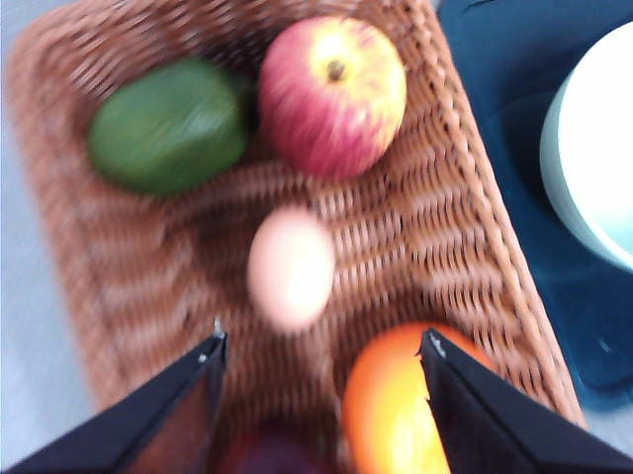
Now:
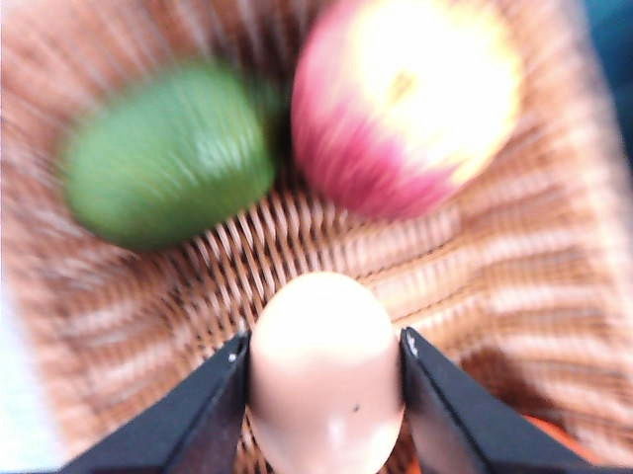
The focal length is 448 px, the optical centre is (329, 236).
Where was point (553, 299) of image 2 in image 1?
[461, 235]
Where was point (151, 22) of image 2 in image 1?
[156, 30]
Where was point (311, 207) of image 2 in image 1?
[278, 177]
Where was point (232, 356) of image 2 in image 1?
on the gripper
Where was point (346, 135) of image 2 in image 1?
[294, 103]
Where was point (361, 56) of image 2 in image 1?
[304, 49]
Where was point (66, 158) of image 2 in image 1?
[92, 125]
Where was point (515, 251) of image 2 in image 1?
[433, 203]
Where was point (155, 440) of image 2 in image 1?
on the gripper
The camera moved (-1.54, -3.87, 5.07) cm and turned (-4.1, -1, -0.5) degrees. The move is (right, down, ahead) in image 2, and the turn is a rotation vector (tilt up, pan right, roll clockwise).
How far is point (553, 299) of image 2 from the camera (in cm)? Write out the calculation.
Match in image 1: (461, 235)
Lens distortion: small
Corrected for the turn = (461, 235) rotated by (4.1, 1, 0.5) degrees = (470, 204)
Shift in y = 204 - 299 = -95 px
Pixels from centre = 204 - 236 = -32 px
Depth = (focal length * move down - pixels from centre * move ahead) / shift = (448 * (-3.87) - (-32) * 5.07) / (-95) = (-1733.76 - (-162.24)) / (-95) = -1571.52 / (-95) = 16.5 cm
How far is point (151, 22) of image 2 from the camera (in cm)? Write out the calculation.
Match in image 1: (156, 30)
Lens distortion: small
Corrected for the turn = (156, 30) rotated by (4.1, 1, 0.5) degrees = (161, -10)
Shift in y = -10 - 22 = -32 px
Pixels from centre = -10 - 236 = -246 px
Depth = (focal length * move down - pixels from centre * move ahead) / shift = (448 * (-3.87) - (-246) * 5.07) / (-32) = (-1733.76 - (-1247.22)) / (-32) = -486.54 / (-32) = 15.2 cm
